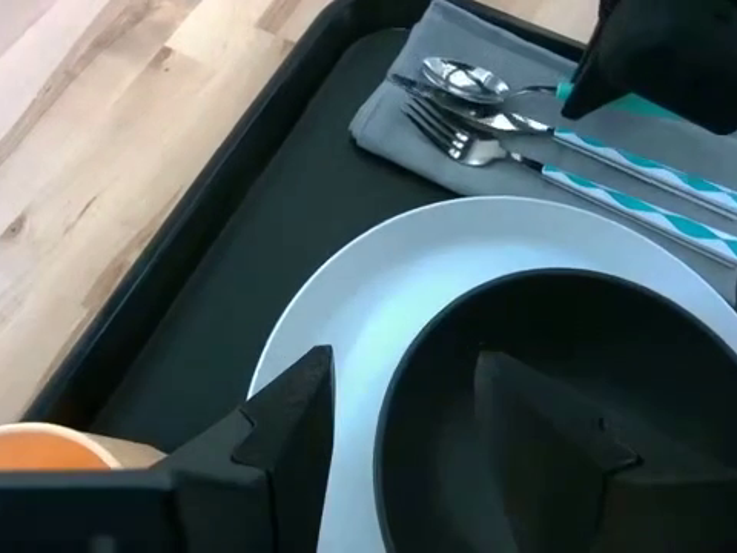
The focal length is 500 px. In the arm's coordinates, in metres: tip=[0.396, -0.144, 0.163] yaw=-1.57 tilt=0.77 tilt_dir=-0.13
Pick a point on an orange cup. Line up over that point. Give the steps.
Orange cup: pixel (23, 446)
Where the gripper would land: (344, 443)
Error right in the picture ≈ -0.122 m
Error up in the picture ≈ -0.009 m
Picture right, in the arm's axes = (cos(yaw), sin(yaw)) = (cos(-1.57), sin(-1.57)) = (0.001, -1.000)
Picture up, in the arm's axes = (-sin(yaw), cos(yaw)) = (1.000, 0.001)
Move = error right * picture right + error up * picture up = -0.122 * (0.001, -1.000) + (-0.009) * (1.000, 0.001) = (-0.009, 0.122) m
Target = tip + move = (0.396, -0.144) + (-0.009, 0.122) = (0.387, -0.022) m
Distance to move = sqrt((-0.009)^2 + 0.122^2) = 0.122 m
Lined up before the move (within 0.02 m)? 0.122 >= 0.02, so no
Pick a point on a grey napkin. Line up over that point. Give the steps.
Grey napkin: pixel (730, 160)
Where the gripper would land: (344, 443)
Error right in the picture ≈ 0.250 m
Error up in the picture ≈ 0.177 m
Picture right, in the arm's axes = (cos(yaw), sin(yaw)) = (cos(-1.57), sin(-1.57)) = (0.001, -1.000)
Picture up, in the arm's axes = (-sin(yaw), cos(yaw)) = (1.000, 0.001)
Move = error right * picture right + error up * picture up = 0.250 * (0.001, -1.000) + 0.177 * (1.000, 0.001) = (0.177, -0.250) m
Target = tip + move = (0.396, -0.144) + (0.177, -0.250) = (0.573, -0.394) m
Distance to move = sqrt(0.177^2 + (-0.250)^2) = 0.306 m
Lined up before the move (within 0.02 m)? 0.306 >= 0.02, so no
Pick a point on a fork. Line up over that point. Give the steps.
Fork: pixel (470, 146)
Where the gripper would land: (344, 443)
Error right in the picture ≈ 0.079 m
Error up in the picture ≈ 0.185 m
Picture right, in the arm's axes = (cos(yaw), sin(yaw)) = (cos(-1.57), sin(-1.57)) = (0.001, -1.000)
Picture up, in the arm's axes = (-sin(yaw), cos(yaw)) = (1.000, 0.001)
Move = error right * picture right + error up * picture up = 0.079 * (0.001, -1.000) + 0.185 * (1.000, 0.001) = (0.185, -0.079) m
Target = tip + move = (0.396, -0.144) + (0.185, -0.079) = (0.581, -0.223) m
Distance to move = sqrt(0.185^2 + (-0.079)^2) = 0.201 m
Lined up before the move (within 0.02 m)? 0.201 >= 0.02, so no
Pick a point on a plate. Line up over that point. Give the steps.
Plate: pixel (467, 240)
Where the gripper would land: (344, 443)
Error right in the picture ≈ 0.071 m
Error up in the picture ≈ 0.117 m
Picture right, in the arm's axes = (cos(yaw), sin(yaw)) = (cos(-1.57), sin(-1.57)) = (0.001, -1.000)
Picture up, in the arm's axes = (-sin(yaw), cos(yaw)) = (1.000, 0.001)
Move = error right * picture right + error up * picture up = 0.071 * (0.001, -1.000) + 0.117 * (1.000, 0.001) = (0.117, -0.071) m
Target = tip + move = (0.396, -0.144) + (0.117, -0.071) = (0.513, -0.215) m
Distance to move = sqrt(0.117^2 + (-0.071)^2) = 0.137 m
Lined up before the move (within 0.02 m)? 0.137 >= 0.02, so no
